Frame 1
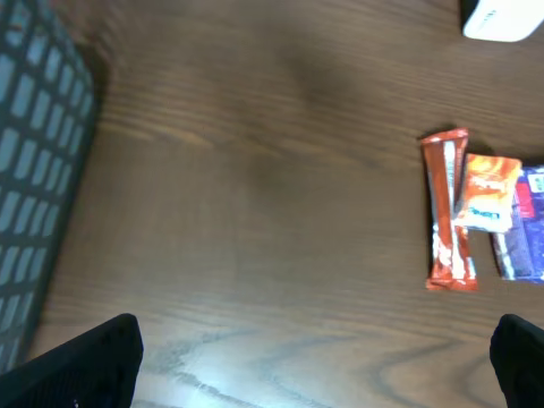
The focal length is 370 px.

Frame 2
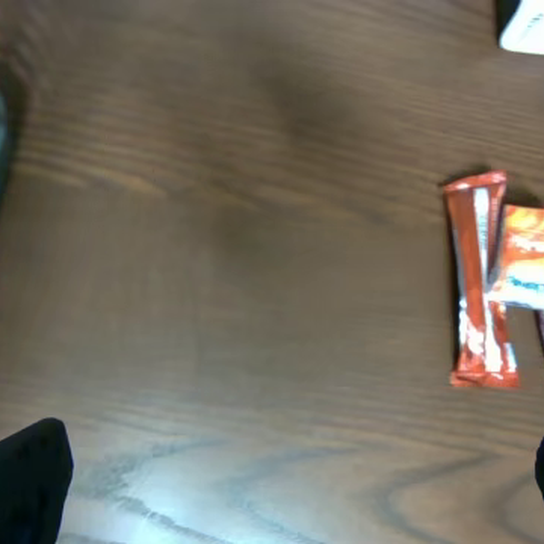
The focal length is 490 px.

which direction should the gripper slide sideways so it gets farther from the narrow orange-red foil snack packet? left
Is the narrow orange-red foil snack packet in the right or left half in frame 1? right
